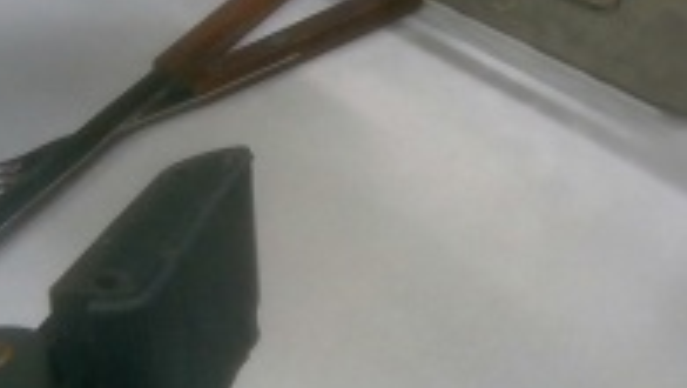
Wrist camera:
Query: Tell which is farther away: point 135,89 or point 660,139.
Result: The farther one is point 135,89.
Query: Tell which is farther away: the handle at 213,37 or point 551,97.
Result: The farther one is the handle at 213,37.
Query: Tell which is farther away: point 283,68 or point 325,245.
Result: The farther one is point 283,68.
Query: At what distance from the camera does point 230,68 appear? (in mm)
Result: Maybe 291 mm.
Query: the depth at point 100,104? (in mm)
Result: It's 304 mm away.
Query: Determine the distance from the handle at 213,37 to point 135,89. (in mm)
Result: Roughly 37 mm in a straight line.
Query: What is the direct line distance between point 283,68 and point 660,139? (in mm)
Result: I get 141 mm.
